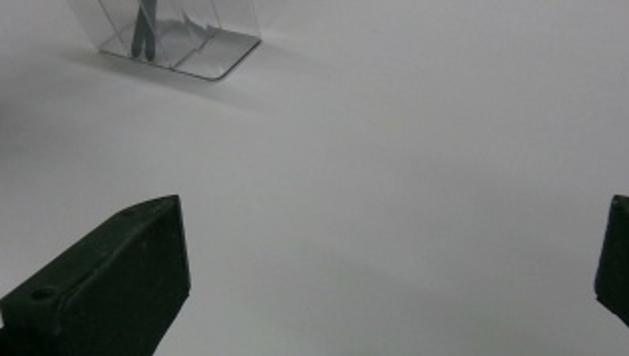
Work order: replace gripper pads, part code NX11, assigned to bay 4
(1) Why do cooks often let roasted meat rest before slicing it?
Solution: Resting helps the meat keep more of its juices when it is cut.
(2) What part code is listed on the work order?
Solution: Part code NX11
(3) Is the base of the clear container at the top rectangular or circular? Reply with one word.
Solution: Rectangular
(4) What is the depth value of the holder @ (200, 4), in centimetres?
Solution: 27.5 cm
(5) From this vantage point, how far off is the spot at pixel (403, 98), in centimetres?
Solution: 26.9 cm
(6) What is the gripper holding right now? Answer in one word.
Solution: Nothing
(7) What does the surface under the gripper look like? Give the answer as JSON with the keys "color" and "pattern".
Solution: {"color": "light grey", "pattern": "plain"}
